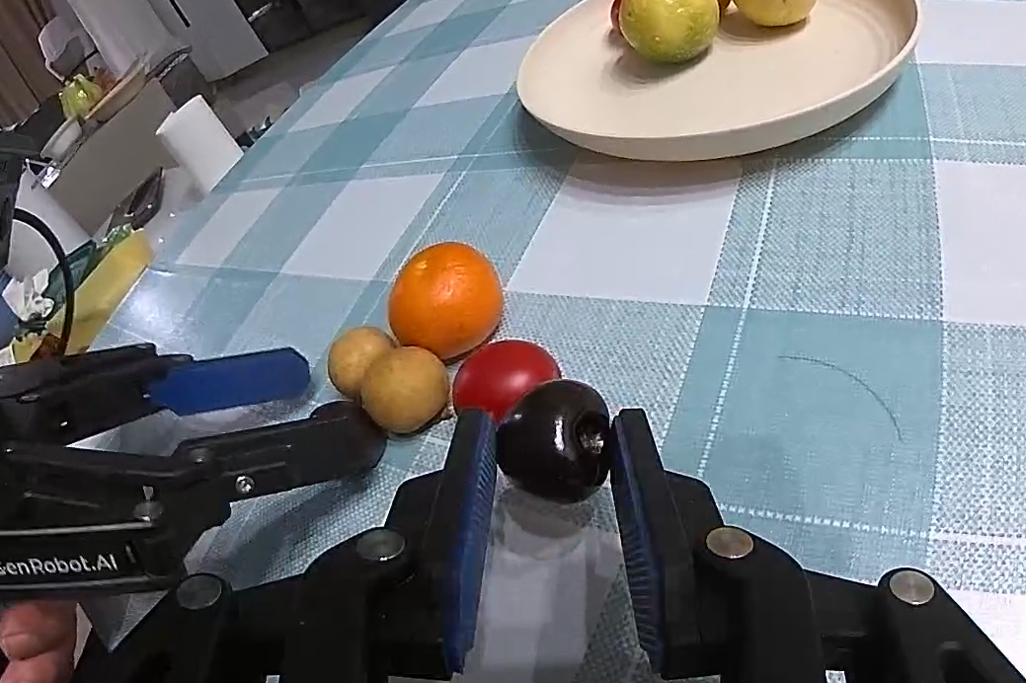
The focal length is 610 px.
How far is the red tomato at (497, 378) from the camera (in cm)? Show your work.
Real size ~ 3.1 cm
Opposite edges: (455, 410), (541, 347)
Size in pixels = sqrt((541 - 455)**2 + (410 - 347)**2) = 107 px
Depth = focal length * real size / size in pixels = 610 * 3.1 / 107 = 17.7 cm
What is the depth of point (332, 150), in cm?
38.9
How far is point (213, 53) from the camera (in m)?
2.797
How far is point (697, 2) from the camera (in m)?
0.251
